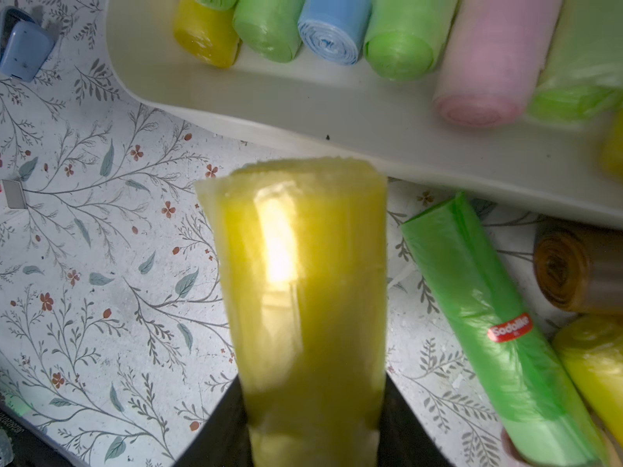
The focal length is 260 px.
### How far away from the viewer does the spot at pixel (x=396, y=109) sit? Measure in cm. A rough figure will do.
Around 19 cm

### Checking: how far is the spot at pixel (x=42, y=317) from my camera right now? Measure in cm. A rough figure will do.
Around 29 cm

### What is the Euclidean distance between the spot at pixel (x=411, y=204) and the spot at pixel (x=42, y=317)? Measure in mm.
Around 387 mm

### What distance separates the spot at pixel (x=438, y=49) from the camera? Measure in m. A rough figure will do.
Around 0.15 m

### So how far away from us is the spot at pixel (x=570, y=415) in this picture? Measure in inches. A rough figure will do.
Around 5 in

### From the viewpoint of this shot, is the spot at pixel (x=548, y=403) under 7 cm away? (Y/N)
N

